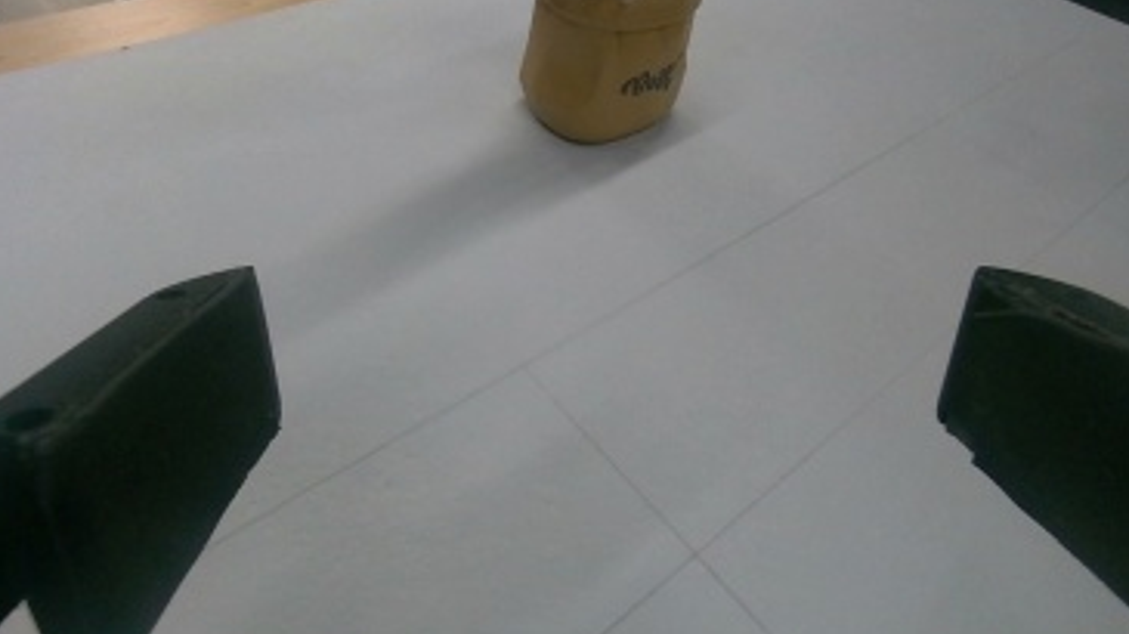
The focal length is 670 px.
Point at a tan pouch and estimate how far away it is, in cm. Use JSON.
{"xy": [607, 35], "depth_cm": 29.9}
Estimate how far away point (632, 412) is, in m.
0.248
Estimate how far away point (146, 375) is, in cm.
6.3
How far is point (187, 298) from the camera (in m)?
0.074
